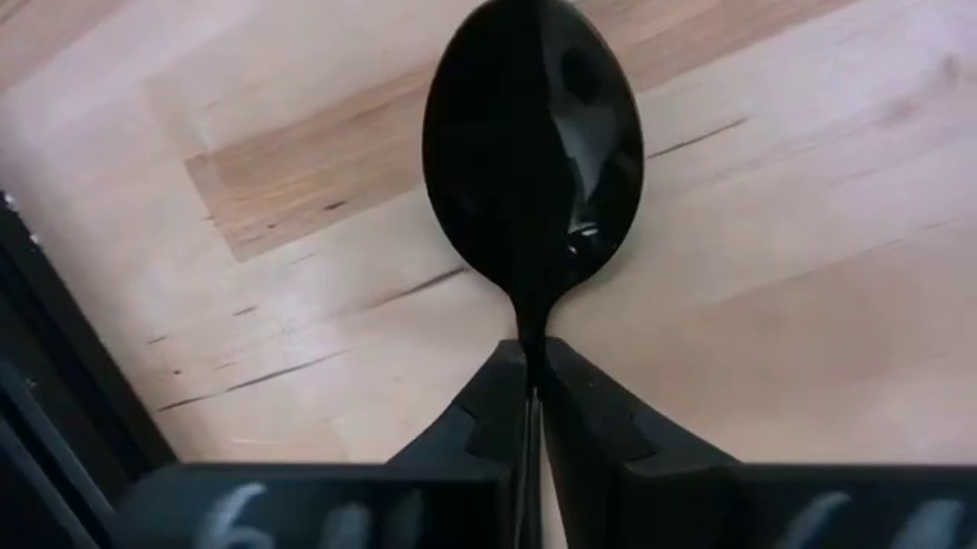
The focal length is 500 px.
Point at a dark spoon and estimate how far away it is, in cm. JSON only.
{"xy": [535, 160], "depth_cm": 8.3}
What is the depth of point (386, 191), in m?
0.092
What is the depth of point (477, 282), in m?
0.095
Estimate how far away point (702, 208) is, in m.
0.084
